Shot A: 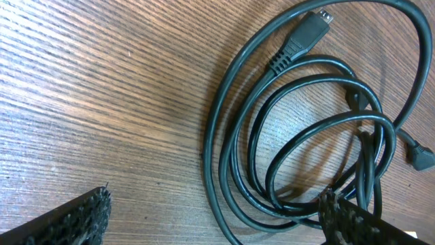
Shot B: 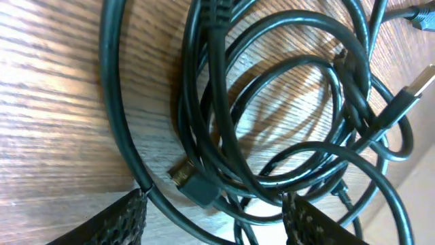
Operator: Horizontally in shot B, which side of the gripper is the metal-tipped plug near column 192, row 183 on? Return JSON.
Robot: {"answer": "left"}
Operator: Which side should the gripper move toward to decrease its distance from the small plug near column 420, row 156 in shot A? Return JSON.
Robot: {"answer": "right"}
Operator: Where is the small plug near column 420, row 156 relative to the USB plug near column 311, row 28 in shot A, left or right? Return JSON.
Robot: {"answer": "right"}
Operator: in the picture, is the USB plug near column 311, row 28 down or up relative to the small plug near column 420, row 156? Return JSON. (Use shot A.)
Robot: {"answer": "up"}
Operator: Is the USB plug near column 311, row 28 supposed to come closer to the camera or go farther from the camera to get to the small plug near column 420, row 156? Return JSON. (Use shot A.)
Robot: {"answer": "farther"}
